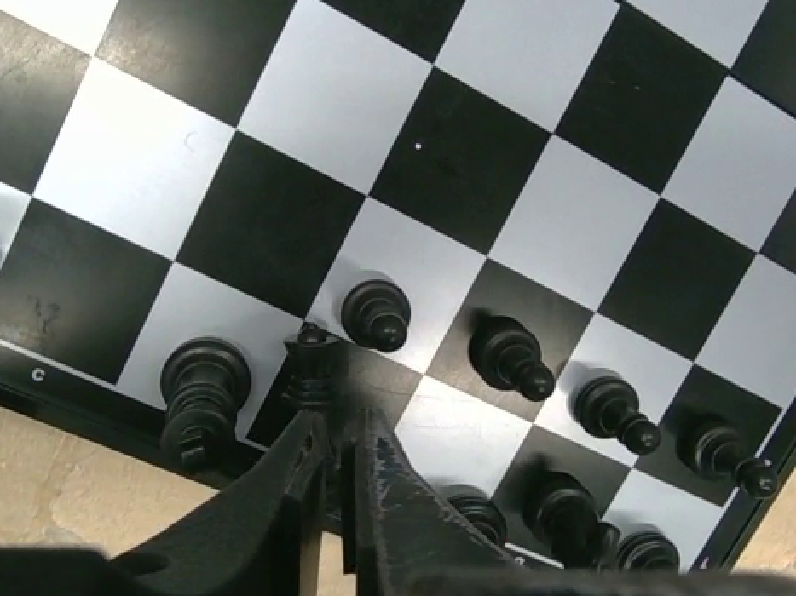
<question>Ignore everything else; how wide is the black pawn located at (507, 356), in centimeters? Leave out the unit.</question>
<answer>2.1</answer>
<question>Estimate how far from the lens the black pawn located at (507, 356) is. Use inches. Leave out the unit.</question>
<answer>6.7</answer>
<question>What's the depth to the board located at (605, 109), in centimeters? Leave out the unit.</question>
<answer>16.7</answer>
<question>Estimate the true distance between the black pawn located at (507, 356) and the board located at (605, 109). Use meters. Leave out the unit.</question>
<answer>0.061</answer>
